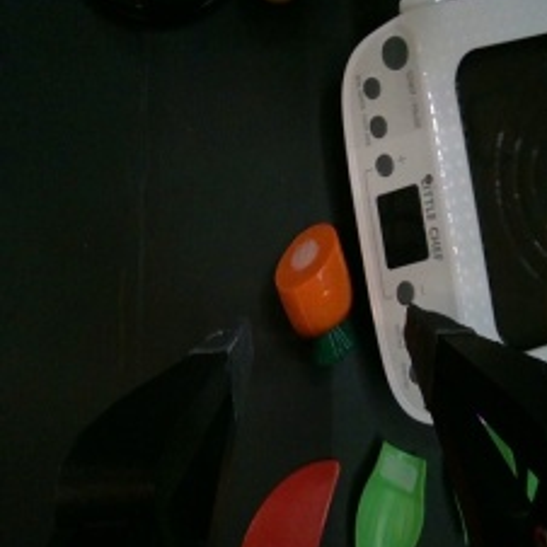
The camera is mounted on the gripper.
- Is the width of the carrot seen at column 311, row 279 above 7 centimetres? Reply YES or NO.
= NO.
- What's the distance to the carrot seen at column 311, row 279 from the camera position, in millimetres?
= 178
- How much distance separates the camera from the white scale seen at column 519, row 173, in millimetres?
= 189
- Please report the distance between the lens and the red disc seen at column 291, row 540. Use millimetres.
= 199
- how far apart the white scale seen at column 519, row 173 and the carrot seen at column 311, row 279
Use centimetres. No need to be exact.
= 11
